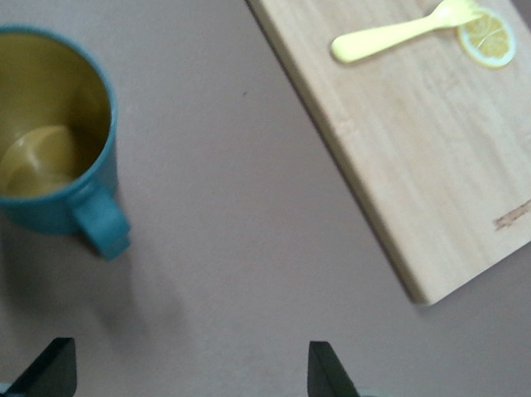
Prompt: is the cup at [14, 112] too far away for the fingertips if they can only reach 0.3 m?
Response: no

Prompt: which way from the jaws is the cutting board at [430, 132] in the image, right or left?
Response: right

Prompt: Should the gripper move down or up in the image to stay away from the handle at [96, 209]?
Response: down

Prompt: If someone slid the handle at [96, 209] over to the cutting board at [430, 132], would it travel up or down in the frame?
Response: up

Prompt: If the robot picked up the cup at [14, 112], would it need to carry it left or right to reach the handle at [96, 209]?
Response: right

